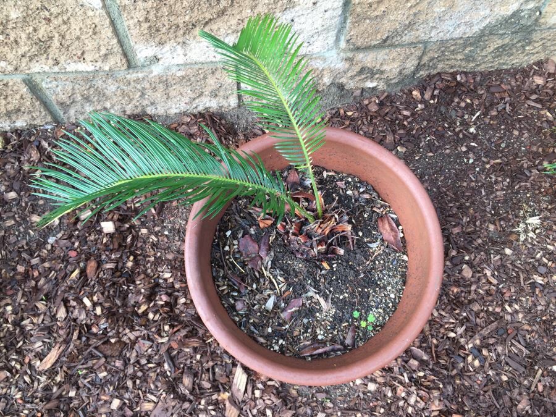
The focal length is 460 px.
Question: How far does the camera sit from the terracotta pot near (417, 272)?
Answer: 0.716m

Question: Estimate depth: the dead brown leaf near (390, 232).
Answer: 0.752m

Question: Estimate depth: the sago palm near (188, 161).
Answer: 0.577m

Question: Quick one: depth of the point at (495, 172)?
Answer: 0.852m

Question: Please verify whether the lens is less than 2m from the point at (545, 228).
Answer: yep

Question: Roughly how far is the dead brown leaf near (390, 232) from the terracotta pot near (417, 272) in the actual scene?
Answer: 0.078m

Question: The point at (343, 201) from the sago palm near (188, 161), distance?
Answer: 0.303m

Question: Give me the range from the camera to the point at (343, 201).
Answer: 0.777m

